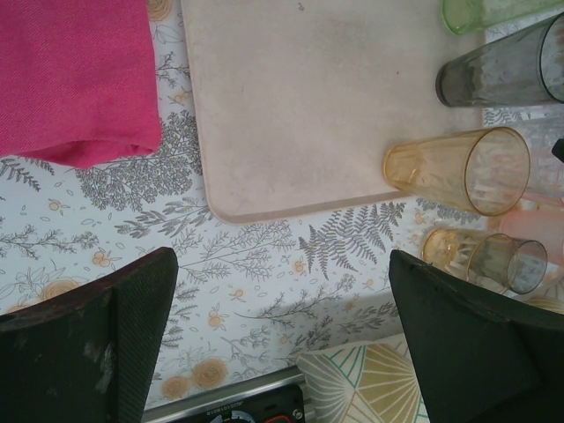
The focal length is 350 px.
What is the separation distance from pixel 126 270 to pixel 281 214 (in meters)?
0.29

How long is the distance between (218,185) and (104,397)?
0.29 meters

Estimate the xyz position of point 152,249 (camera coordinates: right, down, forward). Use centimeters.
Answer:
(-13.4, 4.0, 36.4)

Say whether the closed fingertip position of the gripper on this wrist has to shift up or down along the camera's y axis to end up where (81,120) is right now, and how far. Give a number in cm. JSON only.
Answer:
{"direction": "up", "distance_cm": 9.7}

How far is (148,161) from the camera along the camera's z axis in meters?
0.35

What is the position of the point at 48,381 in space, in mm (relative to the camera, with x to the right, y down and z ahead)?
(-46, 34, 68)

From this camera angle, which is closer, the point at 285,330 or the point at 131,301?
the point at 131,301

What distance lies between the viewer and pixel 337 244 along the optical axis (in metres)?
0.44

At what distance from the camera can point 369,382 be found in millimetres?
362

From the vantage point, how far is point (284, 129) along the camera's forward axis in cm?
38.7

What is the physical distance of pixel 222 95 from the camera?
35.9 centimetres

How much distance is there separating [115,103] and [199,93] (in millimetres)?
86

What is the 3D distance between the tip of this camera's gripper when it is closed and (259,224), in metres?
0.25

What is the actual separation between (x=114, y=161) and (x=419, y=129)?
36.6cm

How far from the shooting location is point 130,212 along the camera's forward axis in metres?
0.35

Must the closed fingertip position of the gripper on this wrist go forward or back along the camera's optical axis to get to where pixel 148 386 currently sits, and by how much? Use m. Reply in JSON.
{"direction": "back", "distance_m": 0.030}

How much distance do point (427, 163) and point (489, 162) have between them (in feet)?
0.20

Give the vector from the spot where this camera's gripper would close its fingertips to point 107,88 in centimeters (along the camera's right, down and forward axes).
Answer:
(-14.7, -12.4, 14.1)

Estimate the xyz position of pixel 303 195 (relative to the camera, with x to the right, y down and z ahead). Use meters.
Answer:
(0.029, -0.020, 0.407)

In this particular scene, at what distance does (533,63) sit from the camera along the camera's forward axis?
0.32 metres

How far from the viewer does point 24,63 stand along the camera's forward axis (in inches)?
10.17

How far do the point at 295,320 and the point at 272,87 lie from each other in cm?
28.0

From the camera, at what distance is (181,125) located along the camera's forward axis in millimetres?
354

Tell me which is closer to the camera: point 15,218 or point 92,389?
point 92,389

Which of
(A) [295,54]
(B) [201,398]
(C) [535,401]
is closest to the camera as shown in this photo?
(C) [535,401]

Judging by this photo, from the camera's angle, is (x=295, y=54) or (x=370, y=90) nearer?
(x=295, y=54)

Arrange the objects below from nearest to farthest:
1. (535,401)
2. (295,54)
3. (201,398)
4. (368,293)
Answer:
(535,401) → (295,54) → (201,398) → (368,293)
